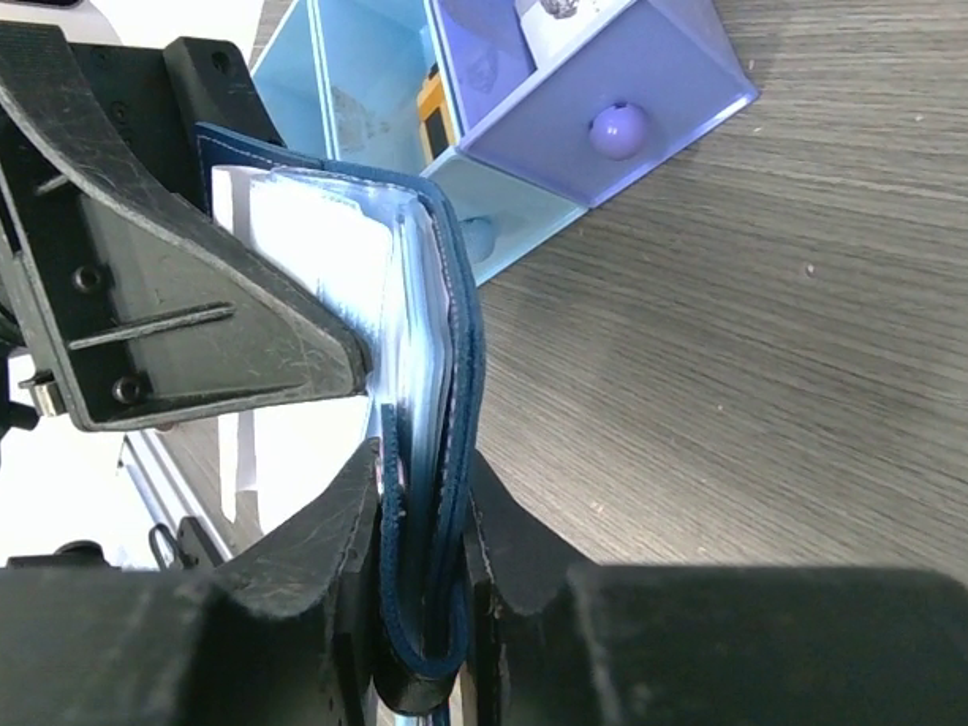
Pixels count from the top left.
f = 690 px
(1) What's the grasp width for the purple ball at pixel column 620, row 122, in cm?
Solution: around 1.9 centimetres
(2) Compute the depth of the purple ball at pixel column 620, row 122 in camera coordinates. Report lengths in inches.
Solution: around 9.0 inches
